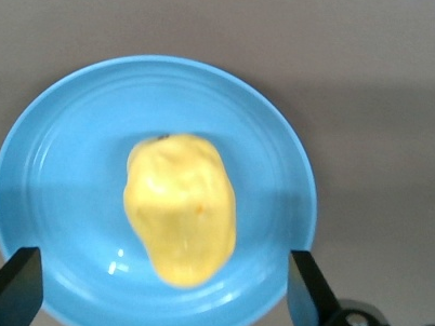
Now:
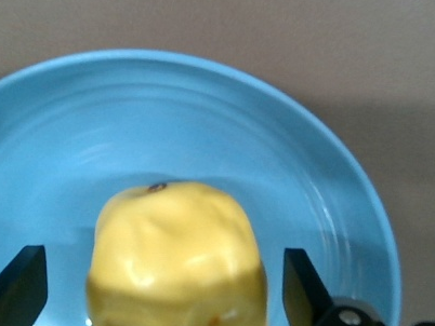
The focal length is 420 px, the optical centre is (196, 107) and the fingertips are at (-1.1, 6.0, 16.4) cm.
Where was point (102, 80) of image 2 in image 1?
[124, 73]
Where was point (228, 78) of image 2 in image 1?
[204, 70]
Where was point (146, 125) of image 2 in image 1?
[154, 100]
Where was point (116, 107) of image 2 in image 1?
[134, 90]
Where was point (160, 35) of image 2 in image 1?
[160, 43]
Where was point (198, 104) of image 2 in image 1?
[186, 86]
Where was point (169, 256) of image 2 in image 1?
[172, 173]
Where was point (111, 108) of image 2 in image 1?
[131, 91]
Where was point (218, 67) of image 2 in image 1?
[197, 64]
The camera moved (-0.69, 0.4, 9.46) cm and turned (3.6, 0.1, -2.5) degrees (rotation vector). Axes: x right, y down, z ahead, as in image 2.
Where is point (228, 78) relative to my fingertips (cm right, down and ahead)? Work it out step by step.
Same point in image 1: (204, 70)
Lens distortion: small
Corrected for the turn = (204, 70) rotated by (-3.6, -0.1, 2.5) degrees = (204, 97)
Shift in x = 204 - 228 = -24 px
Pixels from centre = 204 - 196 = 8 px
Depth = (focal length * move right - pixels from centre * move ahead) / shift = (420 * (-0.69) - 8 * 9.46) / (-24) = (-289.8 - 75.68) / (-24) = -365.48 / (-24) = 15.2 cm
Right of the camera = (x - centre x) * depth / focal length = (228 - 196) * 15.2 / 420 = 1.2 cm
Down from the camera = (y - centre y) * depth / focal length = (78 - 107) * 15.2 / 420 = -1.0 cm
From the fingertips = (right, down, depth) - fingertips = (1.2, -1.0, 15.2) - (-1.1, 6.0, 16.4) = (2.3, -7.0, -1.2) cm
Between the fingers? no
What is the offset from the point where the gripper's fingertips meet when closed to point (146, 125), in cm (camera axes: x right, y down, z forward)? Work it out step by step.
Same point in image 1: (154, 100)
Lens distortion: small
Corrected for the turn = (154, 100) rotated by (-3.6, -0.1, 2.5) degrees = (153, 125)
Shift in x = 153 - 146 = 7 px, too small to triangulate
Estimated depth ~ 16.6 cm
Right of the camera = (x - centre x) * depth / focal length = (146 - 196) * 16.6 / 420 = -2.0 cm
Down from the camera = (y - centre y) * depth / focal length = (125 - 107) * 16.6 / 420 = 0.7 cm
From the fingertips = (right, down, depth) - fingertips = (-2.0, 0.7, 16.6) - (-1.1, 6.0, 16.4) = (-0.9, -5.3, 0.2) cm
Between the fingers? no
